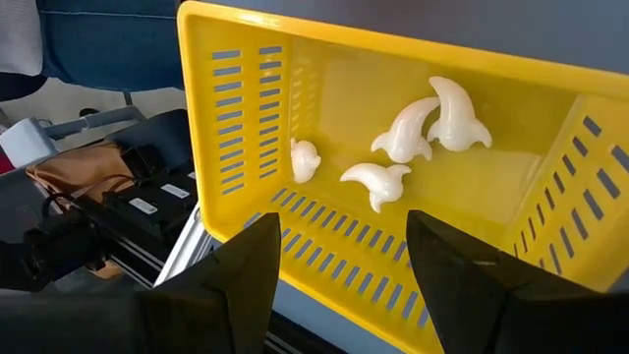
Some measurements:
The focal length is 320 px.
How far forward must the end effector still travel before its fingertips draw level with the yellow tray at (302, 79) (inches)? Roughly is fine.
3 inches.
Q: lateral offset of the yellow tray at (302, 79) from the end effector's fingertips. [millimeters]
Left 16 millimeters.
